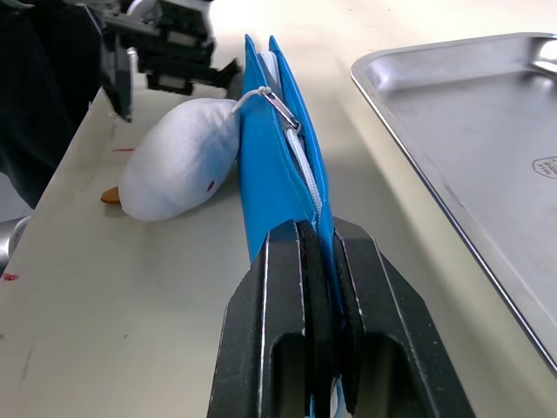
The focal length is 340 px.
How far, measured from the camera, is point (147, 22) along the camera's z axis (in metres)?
0.231

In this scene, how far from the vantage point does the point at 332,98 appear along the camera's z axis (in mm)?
282

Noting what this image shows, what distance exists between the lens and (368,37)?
38.0 cm

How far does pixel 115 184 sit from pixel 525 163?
0.262 meters

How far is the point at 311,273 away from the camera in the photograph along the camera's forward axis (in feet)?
0.230

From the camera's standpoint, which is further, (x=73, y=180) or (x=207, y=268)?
(x=73, y=180)

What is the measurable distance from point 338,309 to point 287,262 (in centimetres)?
1.4

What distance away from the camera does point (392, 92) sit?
0.279m

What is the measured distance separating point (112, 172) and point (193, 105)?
8.7 cm

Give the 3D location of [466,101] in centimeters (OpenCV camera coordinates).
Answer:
(15.0, -8.3, 27.1)

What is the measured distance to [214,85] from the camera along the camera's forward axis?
0.274m

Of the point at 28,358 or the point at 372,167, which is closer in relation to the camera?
the point at 28,358

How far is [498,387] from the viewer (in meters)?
0.125

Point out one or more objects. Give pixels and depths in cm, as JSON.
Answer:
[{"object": "blue fabric", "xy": [274, 148], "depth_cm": 12.4}]

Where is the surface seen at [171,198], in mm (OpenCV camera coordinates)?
(-55, -4, 177)

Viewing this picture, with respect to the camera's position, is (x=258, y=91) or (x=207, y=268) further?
(x=207, y=268)

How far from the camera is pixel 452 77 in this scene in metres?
0.293

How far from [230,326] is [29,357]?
0.436 ft
